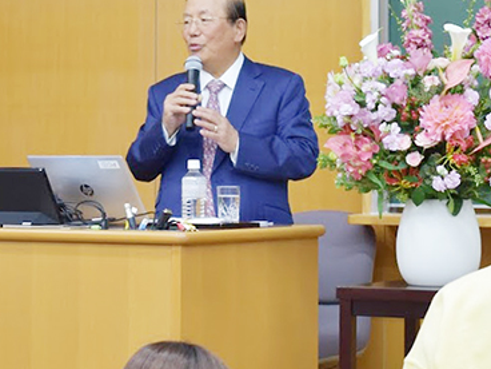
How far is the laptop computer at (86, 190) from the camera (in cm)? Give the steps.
Edge pixels: (28, 157), (145, 211)
True size ≈ 33.6 cm
Apparent size = √((145 - 28)² + (211 - 157)²) = 129 px
Focal length ≈ 1440 px
Depth = focal length × true size / apparent size = 1440 × 33.6 / 129 = 375.1 cm
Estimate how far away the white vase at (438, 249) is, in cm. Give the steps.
Edge pixels: (436, 199), (436, 288)
True size ≈ 22.6 cm
Apparent size = 288 - 199 = 89 px
Depth = focal length × true size / apparent size = 1440 × 22.6 / 89 = 365.7 cm
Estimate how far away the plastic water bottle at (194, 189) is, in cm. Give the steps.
Edge pixels: (194, 158), (194, 219)
True size ≈ 15.8 cm
Apparent size = 219 - 158 = 61 px
Depth = focal length × true size / apparent size = 1440 × 15.8 / 61 = 373.0 cm
